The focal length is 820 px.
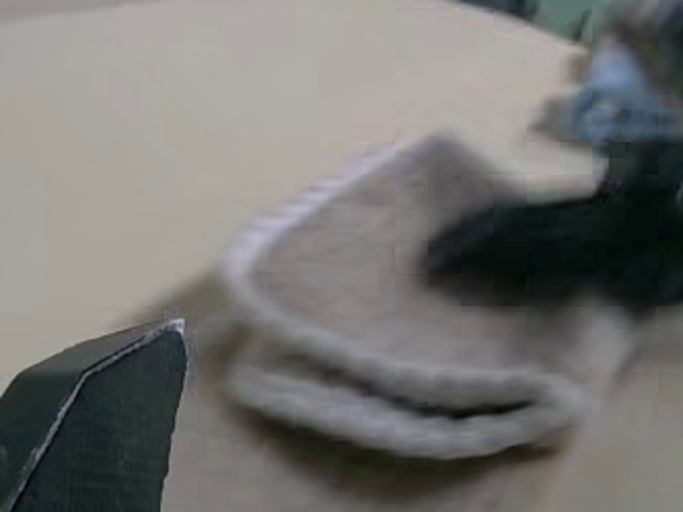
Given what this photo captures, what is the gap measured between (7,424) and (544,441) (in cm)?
20.1

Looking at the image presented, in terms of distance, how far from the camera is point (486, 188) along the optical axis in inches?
12.16

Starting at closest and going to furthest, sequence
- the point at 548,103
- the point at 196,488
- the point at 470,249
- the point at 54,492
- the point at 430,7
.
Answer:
the point at 54,492, the point at 196,488, the point at 470,249, the point at 548,103, the point at 430,7

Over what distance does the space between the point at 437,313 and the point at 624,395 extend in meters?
0.077

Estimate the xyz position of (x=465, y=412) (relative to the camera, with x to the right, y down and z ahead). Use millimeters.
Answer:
(35, 44, 224)

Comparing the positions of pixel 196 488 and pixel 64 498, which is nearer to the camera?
pixel 64 498

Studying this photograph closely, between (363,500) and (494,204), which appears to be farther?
(494,204)

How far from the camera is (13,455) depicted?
68mm

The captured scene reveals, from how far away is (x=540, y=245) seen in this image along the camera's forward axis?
0.266 m

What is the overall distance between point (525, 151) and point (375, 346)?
0.954 ft

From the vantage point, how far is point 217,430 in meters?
0.215

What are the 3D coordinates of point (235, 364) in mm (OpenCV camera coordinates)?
(-30, 31, 234)

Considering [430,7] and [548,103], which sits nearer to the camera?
[548,103]

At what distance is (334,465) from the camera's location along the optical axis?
213mm

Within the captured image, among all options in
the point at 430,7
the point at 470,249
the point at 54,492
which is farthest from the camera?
the point at 430,7

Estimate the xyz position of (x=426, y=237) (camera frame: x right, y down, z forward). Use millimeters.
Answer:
(31, -7, 286)

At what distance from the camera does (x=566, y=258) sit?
26.4cm

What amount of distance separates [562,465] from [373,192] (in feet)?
0.371

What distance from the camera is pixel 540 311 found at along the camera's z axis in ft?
0.890

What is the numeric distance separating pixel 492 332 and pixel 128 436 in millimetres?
188

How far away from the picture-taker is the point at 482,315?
0.267 m

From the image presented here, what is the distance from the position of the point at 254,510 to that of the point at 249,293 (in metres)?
0.064

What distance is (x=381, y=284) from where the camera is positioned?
0.867 ft
